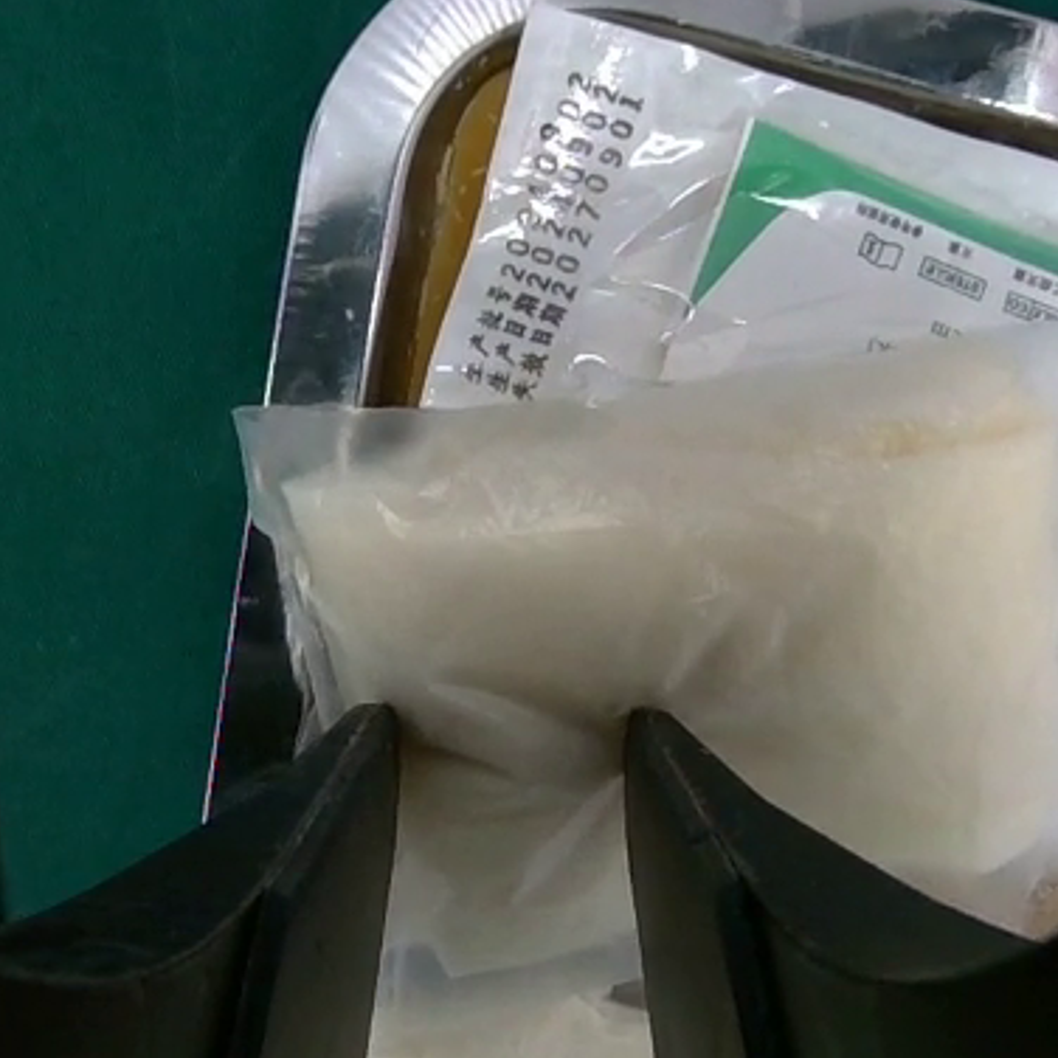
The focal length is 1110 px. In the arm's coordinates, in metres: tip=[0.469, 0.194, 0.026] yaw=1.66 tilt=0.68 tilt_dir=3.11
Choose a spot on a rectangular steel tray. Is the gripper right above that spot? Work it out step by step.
Rectangular steel tray: at (409, 116)
Spot straight below the gripper: (490, 715)
Offset right in the picture ≈ -0.010 m
Offset up in the picture ≈ 0.076 m
Picture right, in the arm's axes = (cos(yaw), sin(yaw)) = (cos(1.66), sin(1.66)) = (-0.089, 0.996)
Picture up, in the arm's axes = (-sin(yaw), cos(yaw)) = (-0.996, -0.089)
Move = offset right · picture right + offset up · picture up = -0.010 · (-0.089, 0.996) + 0.076 · (-0.996, -0.089) = (-0.075, -0.017) m
Goal = tip + move = (0.469, 0.194) + (-0.075, -0.017) = (0.394, 0.177) m
Distance to move = √((-0.075)² + (-0.017)²) = 0.077 m
Lined up (within 0.02 m)? 0.077 ≥ 0.02, so no
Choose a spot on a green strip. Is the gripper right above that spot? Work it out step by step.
Green strip: at (783, 170)
Spot straight below the gripper: (490, 715)
Offset right in the picture ≈ 0.037 m
Offset up in the picture ≈ 0.071 m
Picture right, in the arm's axes = (cos(yaw), sin(yaw)) = (cos(1.66), sin(1.66)) = (-0.089, 0.996)
Picture up, in the arm's axes = (-sin(yaw), cos(yaw)) = (-0.996, -0.089)
Move = offset right · picture right + offset up · picture up = 0.037 · (-0.089, 0.996) + 0.071 · (-0.996, -0.089) = (-0.074, 0.031) m
Goal = tip + move = (0.469, 0.194) + (-0.074, 0.031) = (0.395, 0.225) m
Distance to move = √((-0.074)² + 0.031²) = 0.080 m
Lined up (within 0.02 m)? 0.080 ≥ 0.02, so no
